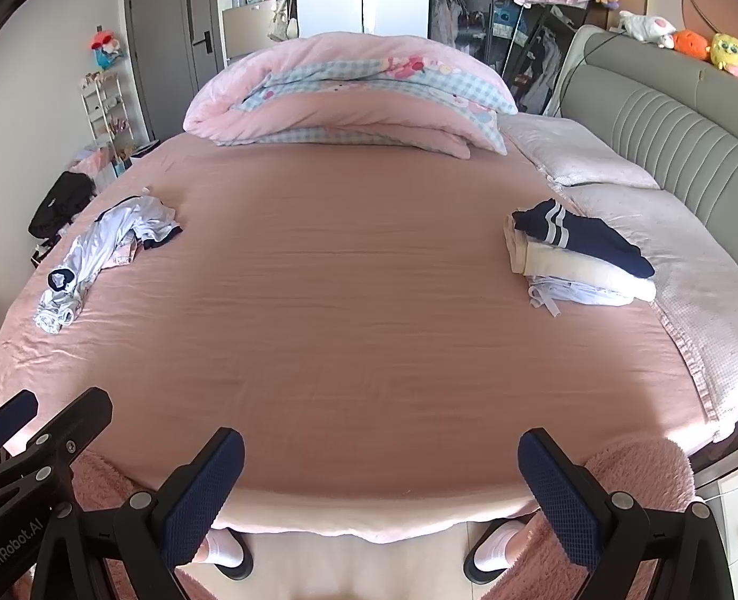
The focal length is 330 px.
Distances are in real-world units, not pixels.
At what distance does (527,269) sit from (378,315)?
8.89 inches

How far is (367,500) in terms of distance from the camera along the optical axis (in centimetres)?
27.3

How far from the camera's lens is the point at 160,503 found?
60mm

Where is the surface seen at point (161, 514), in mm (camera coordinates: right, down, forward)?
(-52, 50, 56)

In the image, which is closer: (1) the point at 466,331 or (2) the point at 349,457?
(2) the point at 349,457

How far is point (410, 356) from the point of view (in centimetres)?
38.7

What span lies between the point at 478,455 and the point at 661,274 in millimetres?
517

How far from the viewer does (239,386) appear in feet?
1.177

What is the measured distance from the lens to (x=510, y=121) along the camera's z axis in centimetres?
107.9

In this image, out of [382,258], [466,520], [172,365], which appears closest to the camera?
[466,520]

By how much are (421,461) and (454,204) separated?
512 millimetres

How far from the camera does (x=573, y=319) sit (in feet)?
1.378

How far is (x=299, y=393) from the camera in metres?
0.354

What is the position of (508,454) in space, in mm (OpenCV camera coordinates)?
(145, 158, 295)

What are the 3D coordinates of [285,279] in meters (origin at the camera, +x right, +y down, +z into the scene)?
(-0.126, -0.033, 0.491)

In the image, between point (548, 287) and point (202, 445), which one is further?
point (548, 287)

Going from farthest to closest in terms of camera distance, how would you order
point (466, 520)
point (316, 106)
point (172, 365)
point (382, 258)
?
point (316, 106) → point (382, 258) → point (172, 365) → point (466, 520)

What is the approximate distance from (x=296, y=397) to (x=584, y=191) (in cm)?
83.6

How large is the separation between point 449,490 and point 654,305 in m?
0.490

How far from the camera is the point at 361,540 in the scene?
22.19 inches

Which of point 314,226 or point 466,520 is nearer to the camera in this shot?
point 466,520

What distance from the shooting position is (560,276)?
427 mm

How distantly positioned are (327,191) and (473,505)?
638 mm
